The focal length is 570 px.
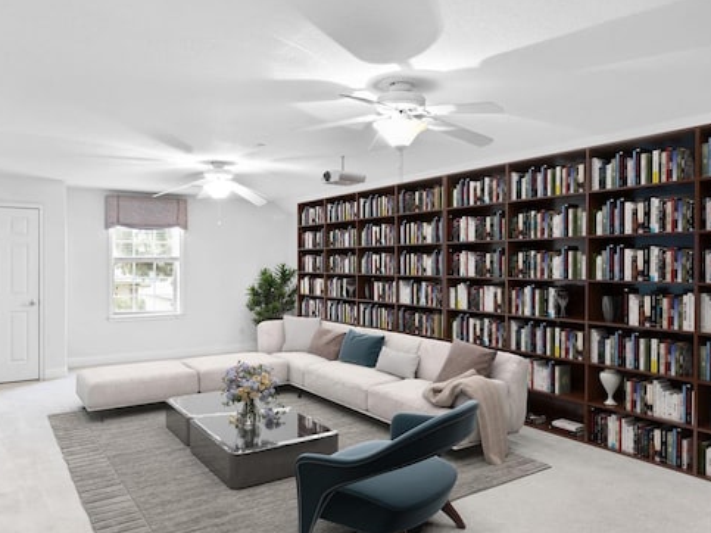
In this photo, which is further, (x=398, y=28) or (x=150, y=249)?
(x=150, y=249)

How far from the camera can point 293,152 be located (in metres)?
5.69

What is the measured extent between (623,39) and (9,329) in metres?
7.10

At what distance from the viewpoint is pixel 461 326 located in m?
5.47

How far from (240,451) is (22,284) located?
4.85 metres

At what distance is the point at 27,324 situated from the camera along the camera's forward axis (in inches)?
277

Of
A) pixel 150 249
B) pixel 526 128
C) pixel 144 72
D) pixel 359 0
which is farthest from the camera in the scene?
pixel 150 249

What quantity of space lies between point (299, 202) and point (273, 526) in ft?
18.6

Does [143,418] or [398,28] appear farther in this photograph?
[143,418]

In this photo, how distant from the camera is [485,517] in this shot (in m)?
3.10

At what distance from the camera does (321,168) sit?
654cm

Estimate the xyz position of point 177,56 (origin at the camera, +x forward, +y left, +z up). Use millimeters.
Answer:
(3140, 963, 1137)

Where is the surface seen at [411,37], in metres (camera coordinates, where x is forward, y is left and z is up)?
(2.78, -0.28, 1.12)

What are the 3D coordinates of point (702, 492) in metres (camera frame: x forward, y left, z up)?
(3.41, -2.14, -1.39)

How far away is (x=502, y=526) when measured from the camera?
3.00 metres

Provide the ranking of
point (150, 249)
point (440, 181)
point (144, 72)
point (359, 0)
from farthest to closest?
point (150, 249), point (440, 181), point (144, 72), point (359, 0)

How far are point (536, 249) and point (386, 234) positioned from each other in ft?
6.11

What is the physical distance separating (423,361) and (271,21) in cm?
336

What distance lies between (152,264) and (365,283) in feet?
11.3

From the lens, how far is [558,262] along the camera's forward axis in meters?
4.56

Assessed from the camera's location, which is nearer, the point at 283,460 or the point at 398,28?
the point at 398,28

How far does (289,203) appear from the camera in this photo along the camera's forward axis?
29.7 feet

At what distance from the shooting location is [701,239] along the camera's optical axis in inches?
145
